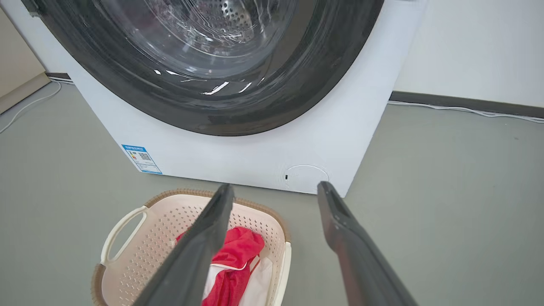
Operator: I need the actual distance from the spot at [205, 61] to the washing machine door near [212, 89], not the on-screen one. No need to be exact.
Robot: approx. 5 centimetres
Operator: Of the spot at [426, 182] and the spot at [167, 106], is the latter farther from the camera?
Robot: no
Operator: ok so the spot at [439, 116] and the washing machine door near [212, 89], which one is further away from the camera in this shot
Robot: the spot at [439, 116]
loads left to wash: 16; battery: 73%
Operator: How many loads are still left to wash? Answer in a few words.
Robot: 16 loads.
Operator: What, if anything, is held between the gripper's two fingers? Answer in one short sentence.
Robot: The gripper isn't holding anything.
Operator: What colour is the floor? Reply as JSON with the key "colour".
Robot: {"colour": "grey"}
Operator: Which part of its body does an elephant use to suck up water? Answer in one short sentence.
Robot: An elephant sucks up water with its trunk.
Operator: Compute the depth of the spot at [434, 154] in camera coordinates. No need to be exact.
Robot: approx. 70 centimetres
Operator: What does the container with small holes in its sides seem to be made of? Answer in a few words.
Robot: Plastic.
